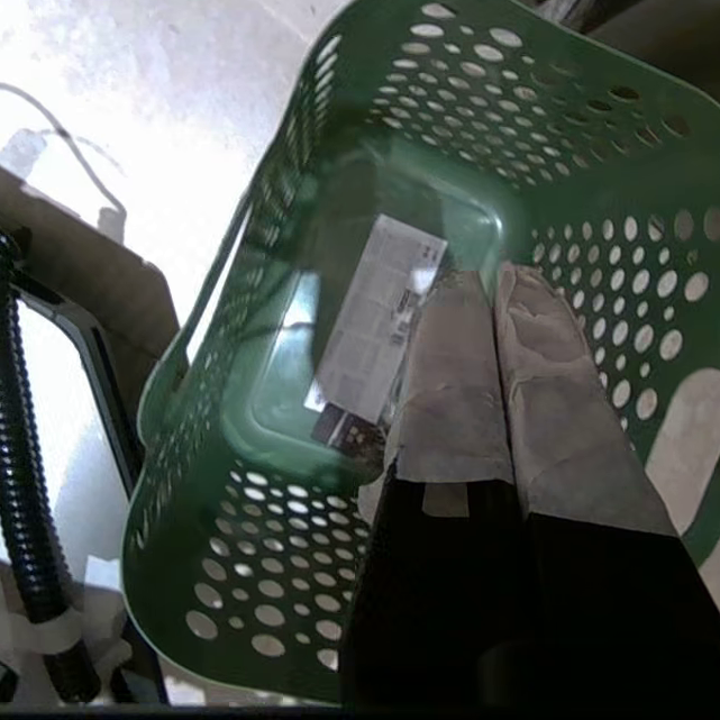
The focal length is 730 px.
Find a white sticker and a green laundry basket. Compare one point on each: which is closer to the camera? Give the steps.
White sticker: at (394, 274), depth ≈ 65.3 cm
Green laundry basket: at (609, 151), depth ≈ 48.9 cm
Depths: 48.9 < 65.3
Closer: green laundry basket
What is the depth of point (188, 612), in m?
0.411
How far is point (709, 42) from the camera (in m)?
0.414
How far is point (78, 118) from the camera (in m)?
0.585
